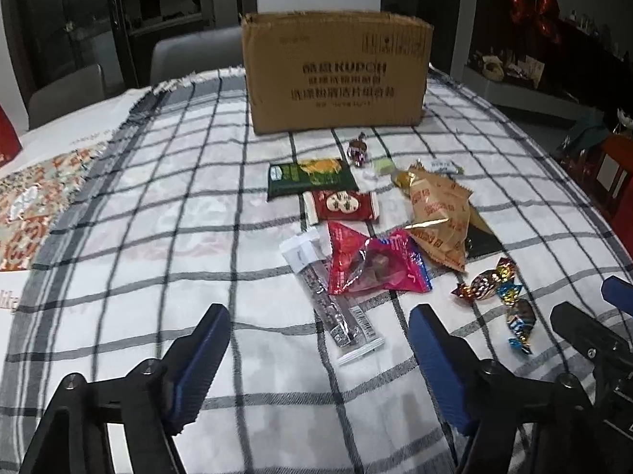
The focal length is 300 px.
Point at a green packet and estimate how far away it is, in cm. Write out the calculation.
Pixel: (287, 178)
Edges: (268, 181), (351, 172)
Span in the image = sqrt((351 - 268)^2 + (181 - 172)^2) = 83 px
True span: about 8.7 cm
Distance = focal length * true span / span in the image = 300 * 8.7 / 83 = 31.4 cm
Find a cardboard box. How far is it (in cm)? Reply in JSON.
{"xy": [316, 69], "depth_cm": 31.4}
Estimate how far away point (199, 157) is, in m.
0.343
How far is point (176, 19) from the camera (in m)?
2.340
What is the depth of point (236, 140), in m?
0.368
